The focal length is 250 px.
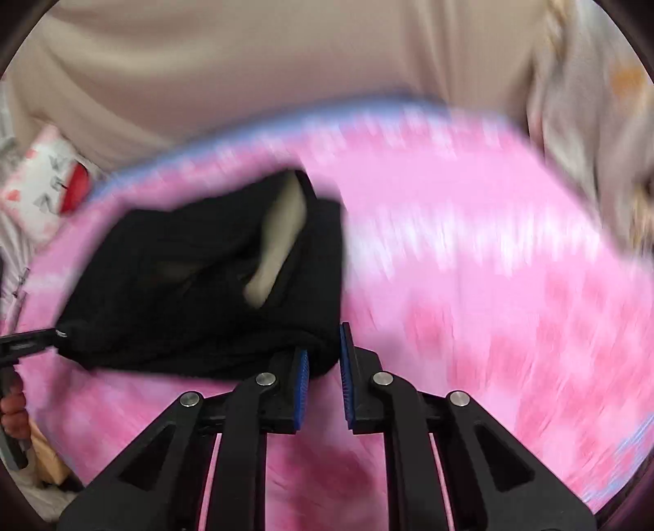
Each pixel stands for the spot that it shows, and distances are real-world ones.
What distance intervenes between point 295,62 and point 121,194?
52.7 cm

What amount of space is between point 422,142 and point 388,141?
0.190 ft

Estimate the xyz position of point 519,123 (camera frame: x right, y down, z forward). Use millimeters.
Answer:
(414, -302, 352)

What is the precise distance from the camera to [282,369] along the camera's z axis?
0.087 m

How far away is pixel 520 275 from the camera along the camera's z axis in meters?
0.174

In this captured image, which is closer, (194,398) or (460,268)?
(194,398)

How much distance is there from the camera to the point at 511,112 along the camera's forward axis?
0.344 m

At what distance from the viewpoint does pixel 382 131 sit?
0.389 m

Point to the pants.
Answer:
(184, 286)

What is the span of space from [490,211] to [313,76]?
0.377 meters

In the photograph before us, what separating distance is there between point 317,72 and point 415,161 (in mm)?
251

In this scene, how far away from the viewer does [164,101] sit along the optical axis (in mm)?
361

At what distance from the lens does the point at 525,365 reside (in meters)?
0.127

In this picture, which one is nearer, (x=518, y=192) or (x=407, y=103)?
(x=518, y=192)

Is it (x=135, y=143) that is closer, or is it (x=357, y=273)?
(x=357, y=273)

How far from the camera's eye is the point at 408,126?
397mm

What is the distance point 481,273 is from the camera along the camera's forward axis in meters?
0.184

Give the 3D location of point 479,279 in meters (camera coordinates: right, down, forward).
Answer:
(0.127, 0.011, 0.181)
